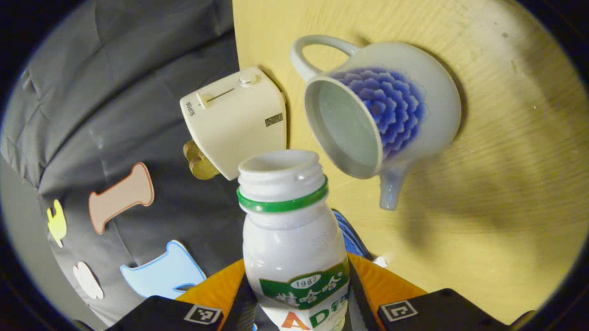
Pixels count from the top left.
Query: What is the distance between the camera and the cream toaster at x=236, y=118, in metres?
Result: approx. 0.291 metres
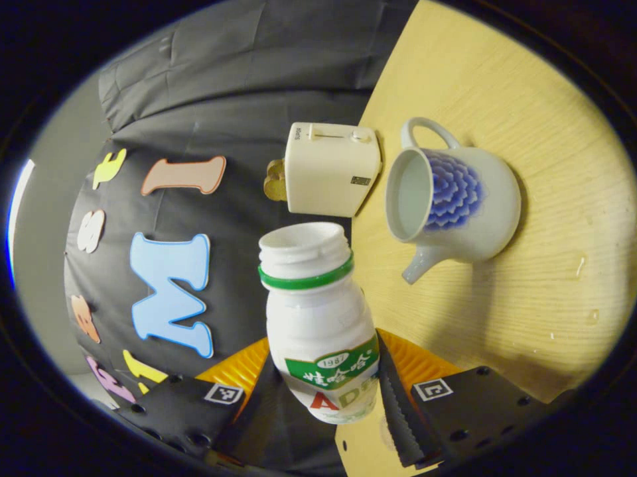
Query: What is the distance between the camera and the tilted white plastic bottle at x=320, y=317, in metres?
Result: approx. 0.082 metres
